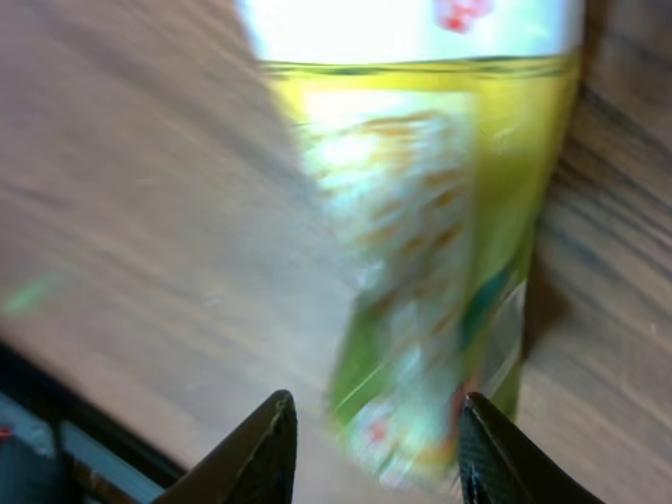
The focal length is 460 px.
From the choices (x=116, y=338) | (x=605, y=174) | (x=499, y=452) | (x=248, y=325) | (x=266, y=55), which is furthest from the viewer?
(x=116, y=338)

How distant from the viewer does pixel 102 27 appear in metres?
0.146

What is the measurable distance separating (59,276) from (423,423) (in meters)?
0.227

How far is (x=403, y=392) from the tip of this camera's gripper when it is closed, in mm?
24

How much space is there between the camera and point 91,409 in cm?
36.1

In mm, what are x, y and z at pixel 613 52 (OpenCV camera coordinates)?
(56, -41, 87)

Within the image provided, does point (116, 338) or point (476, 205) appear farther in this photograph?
point (116, 338)

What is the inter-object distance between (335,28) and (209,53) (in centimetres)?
4.4

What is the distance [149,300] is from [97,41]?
122 millimetres

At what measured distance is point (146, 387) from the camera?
0.964 feet

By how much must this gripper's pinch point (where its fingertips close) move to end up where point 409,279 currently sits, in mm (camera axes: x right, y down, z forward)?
(11, -27, 21)

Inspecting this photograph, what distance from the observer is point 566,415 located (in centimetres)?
14.8

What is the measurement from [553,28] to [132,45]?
0.399 feet

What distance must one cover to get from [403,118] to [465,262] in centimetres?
3.9

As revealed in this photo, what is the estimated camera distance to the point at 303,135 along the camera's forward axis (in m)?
0.130

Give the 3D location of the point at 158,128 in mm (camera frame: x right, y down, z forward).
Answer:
(-60, -42, 159)

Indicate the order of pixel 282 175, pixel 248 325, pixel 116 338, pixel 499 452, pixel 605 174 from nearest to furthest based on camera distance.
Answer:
pixel 499 452 → pixel 605 174 → pixel 282 175 → pixel 248 325 → pixel 116 338

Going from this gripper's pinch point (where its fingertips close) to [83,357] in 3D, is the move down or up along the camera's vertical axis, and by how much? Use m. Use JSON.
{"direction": "down", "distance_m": 0.035}

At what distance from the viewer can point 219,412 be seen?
0.268 m

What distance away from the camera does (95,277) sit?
0.242 meters

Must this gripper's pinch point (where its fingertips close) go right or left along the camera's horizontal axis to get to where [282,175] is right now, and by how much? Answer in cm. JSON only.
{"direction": "left", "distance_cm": 2.5}

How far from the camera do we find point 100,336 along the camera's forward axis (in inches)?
11.08

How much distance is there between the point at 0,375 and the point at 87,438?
0.078 meters

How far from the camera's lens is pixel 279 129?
0.446 ft

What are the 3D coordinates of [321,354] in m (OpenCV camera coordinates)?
(-0.006, 0.043, 0.191)

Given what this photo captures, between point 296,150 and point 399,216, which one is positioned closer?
point 399,216

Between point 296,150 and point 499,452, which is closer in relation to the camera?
point 499,452
